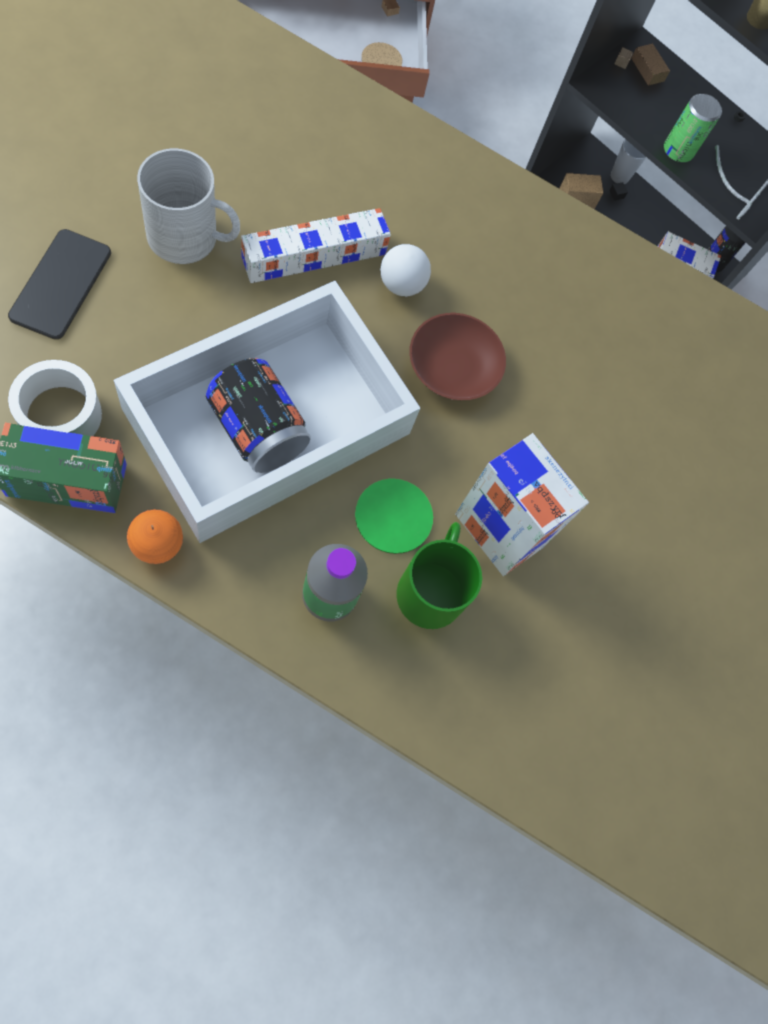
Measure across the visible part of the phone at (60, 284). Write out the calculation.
Real span ≈ 7.4 cm
Edge pixels: (35, 269), (84, 298)
Span in the image = √((84 - 35)² + (298 - 269)²) = 57 px
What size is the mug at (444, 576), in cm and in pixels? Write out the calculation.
Real span ≈ 11.0 cm
Edge pixels: (405, 616), (470, 551)
Span in the image = √((470 - 405)² + (616 - 551)²) = 92 px
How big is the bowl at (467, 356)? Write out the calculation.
Real span ≈ 12.6 cm
Edge pixels: (410, 356), (505, 356)
Span in the image = 505 - 410 = 95 px
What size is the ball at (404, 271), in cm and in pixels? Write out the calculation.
Real span ≈ 6.4 cm
Edge pixels: (388, 288), (423, 252)
Span in the image = √((423 - 388)² + (288 - 252)²) = 50 px
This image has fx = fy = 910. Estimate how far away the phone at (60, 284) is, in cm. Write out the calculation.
Distance from the camera = focal length × real span / span in the image = 910 × 7.4 / 57 = 118.1 cm
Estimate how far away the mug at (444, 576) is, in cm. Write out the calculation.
Distance from the camera = focal length × real span / span in the image = 910 × 11.0 / 92 = 108.8 cm
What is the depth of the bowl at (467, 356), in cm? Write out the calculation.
Distance from the camera = focal length × real span / span in the image = 910 × 12.6 / 95 = 120.7 cm
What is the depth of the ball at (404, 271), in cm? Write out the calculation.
Distance from the camera = focal length × real span / span in the image = 910 × 6.4 / 50 = 116.5 cm
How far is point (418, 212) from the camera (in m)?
1.289
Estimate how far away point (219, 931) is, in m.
1.565
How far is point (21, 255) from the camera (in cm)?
117.6
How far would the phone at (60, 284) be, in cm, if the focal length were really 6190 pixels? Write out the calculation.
Distance from the camera = focal length × real span / span in the image = 6190 × 7.4 / 57 = 803.6 cm
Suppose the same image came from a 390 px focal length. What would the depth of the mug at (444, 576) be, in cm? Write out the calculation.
Distance from the camera = focal length × real span / span in the image = 390 × 11.0 / 92 = 46.6 cm
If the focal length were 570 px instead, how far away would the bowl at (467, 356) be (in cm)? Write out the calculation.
Distance from the camera = focal length × real span / span in the image = 570 × 12.6 / 95 = 75.6 cm
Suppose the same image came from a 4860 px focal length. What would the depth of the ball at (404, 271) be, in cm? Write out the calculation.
Distance from the camera = focal length × real span / span in the image = 4860 × 6.4 / 50 = 622.1 cm
